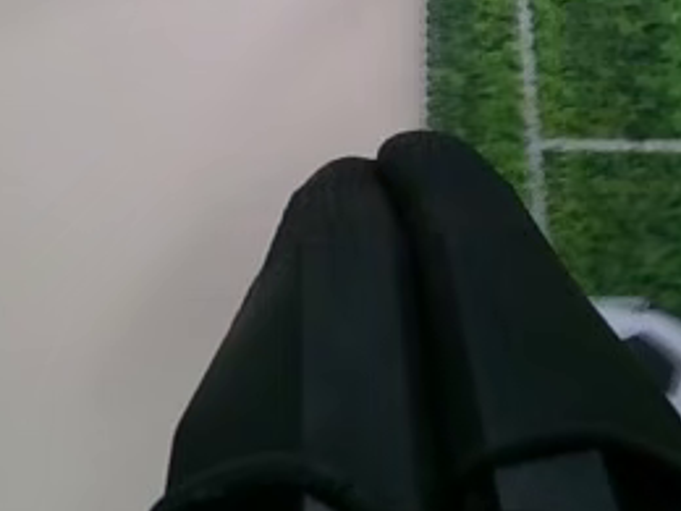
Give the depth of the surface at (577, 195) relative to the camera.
~12.2 cm
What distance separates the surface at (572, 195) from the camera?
~12.2 cm
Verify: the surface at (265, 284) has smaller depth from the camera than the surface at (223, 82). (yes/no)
yes
